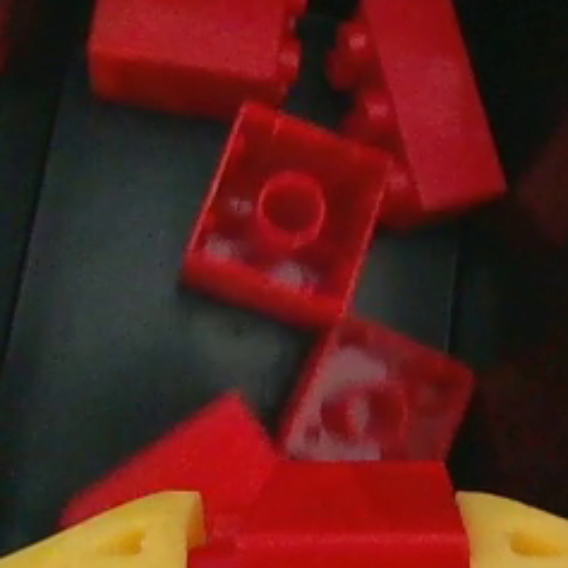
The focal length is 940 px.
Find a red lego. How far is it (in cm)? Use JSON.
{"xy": [200, 5], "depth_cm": 19.2}
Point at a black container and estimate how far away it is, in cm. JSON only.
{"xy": [25, 341], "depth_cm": 20.3}
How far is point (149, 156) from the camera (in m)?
0.217
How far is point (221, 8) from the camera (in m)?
0.193
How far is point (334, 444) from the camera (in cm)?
18.7
